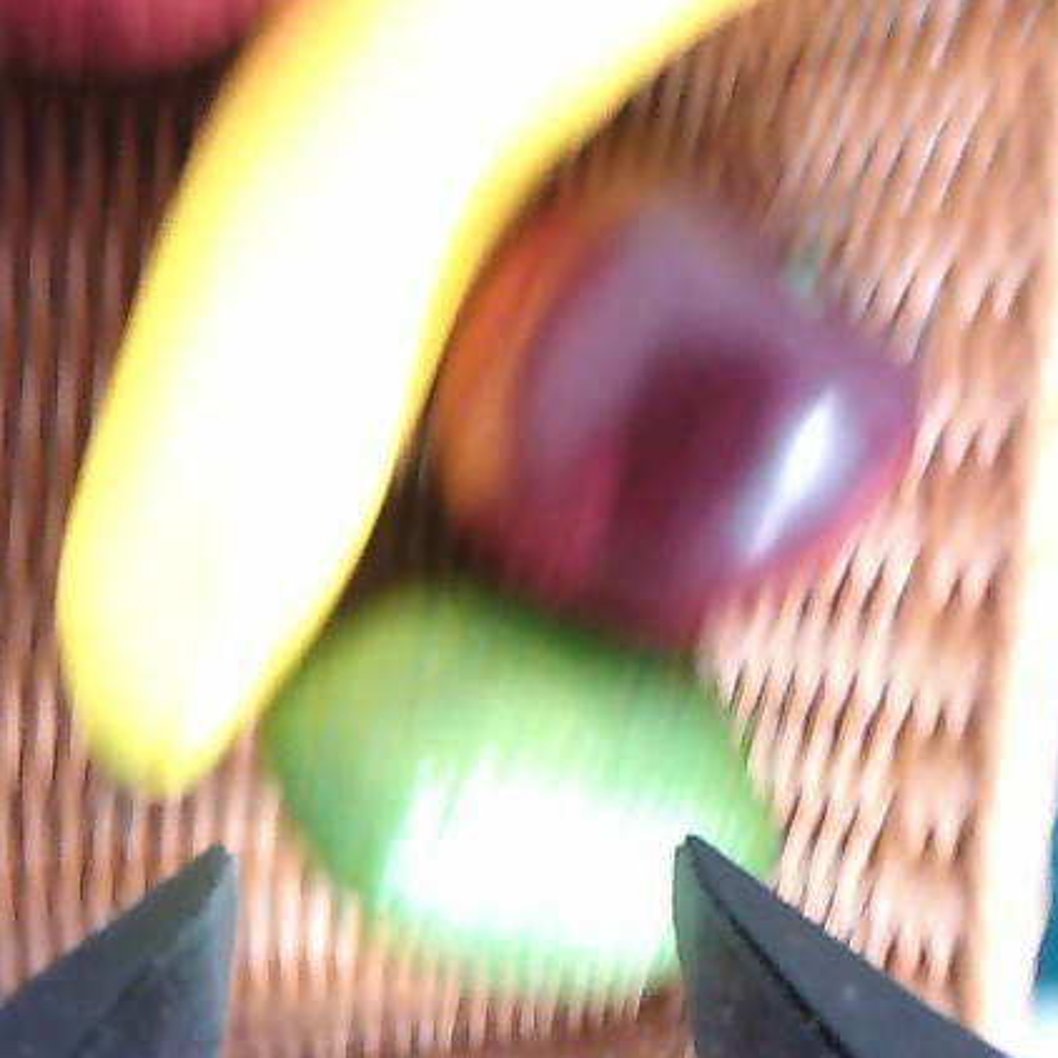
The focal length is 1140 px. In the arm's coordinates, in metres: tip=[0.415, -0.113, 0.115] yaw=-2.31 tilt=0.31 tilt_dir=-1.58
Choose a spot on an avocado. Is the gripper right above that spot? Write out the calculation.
Avocado: pixel (517, 790)
Where the gripper would land: (402, 773)
Gap right in the image ~ 0.016 m
Gap up in the image ~ -0.003 m
Image right, in the arm's axes = (cos(yaw), sin(yaw)) = (cos(-2.31), sin(-2.31)) = (-0.674, -0.739)
Image up, in the arm's axes = (-sin(yaw), cos(yaw)) = (0.739, -0.674)
Move = gap right * image right + gap up * image up = 0.016 * (-0.674, -0.739) + (-0.003) * (0.739, -0.674) = (-0.013, -0.010) m
Target = tip + move = (0.415, -0.113) + (-0.013, -0.010) = (0.402, -0.123) m
Distance to move = sqrt((-0.013)**2 + (-0.010)**2) = 0.016 m
Lined up (within 0.02 m)? 0.016 < 0.02, so yes
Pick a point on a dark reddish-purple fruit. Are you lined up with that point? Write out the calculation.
Dark reddish-purple fruit: pixel (690, 412)
Where the gripper would land: (402, 773)
Gap right in the image ~ 0.033 m
Gap up in the image ~ 0.049 m
Image right, in the arm's axes = (cos(yaw), sin(yaw)) = (cos(-2.31), sin(-2.31)) = (-0.674, -0.739)
Image up, in the arm's axes = (-sin(yaw), cos(yaw)) = (0.739, -0.674)
Move = gap right * image right + gap up * image up = 0.033 * (-0.674, -0.739) + 0.049 * (0.739, -0.674) = (0.014, -0.057) m
Target = tip + move = (0.415, -0.113) + (0.014, -0.057) = (0.429, -0.170) m
Distance to move = sqrt(0.014**2 + (-0.057)**2) = 0.059 m
Lined up (within 0.02 m)? 0.059 >= 0.02, so no
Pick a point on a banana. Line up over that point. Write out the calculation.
Banana: pixel (287, 324)
Where the gripper would land: (402, 773)
Gap right in the image ~ -0.015 m
Gap up in the image ~ 0.061 m
Image right, in the arm's axes = (cos(yaw), sin(yaw)) = (cos(-2.31), sin(-2.31)) = (-0.674, -0.739)
Image up, in the arm's axes = (-sin(yaw), cos(yaw)) = (0.739, -0.674)
Move = gap right * image right + gap up * image up = -0.015 * (-0.674, -0.739) + 0.061 * (0.739, -0.674) = (0.055, -0.030) m
Target = tip + move = (0.415, -0.113) + (0.055, -0.030) = (0.470, -0.143) m
Distance to move = sqrt(0.055**2 + (-0.030)**2) = 0.063 m
Lined up before the move (within 0.02 m)? 0.063 >= 0.02, so no
